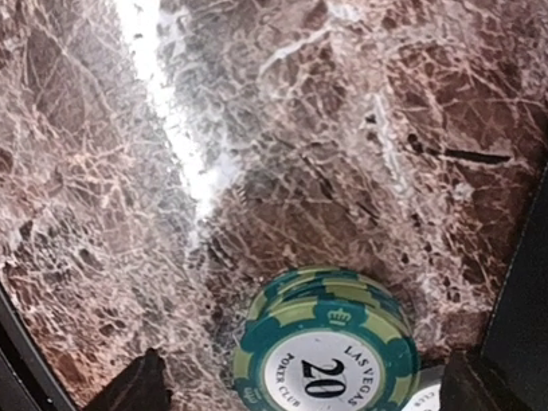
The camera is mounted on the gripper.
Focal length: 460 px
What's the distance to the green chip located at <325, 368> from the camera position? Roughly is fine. 0.09 m
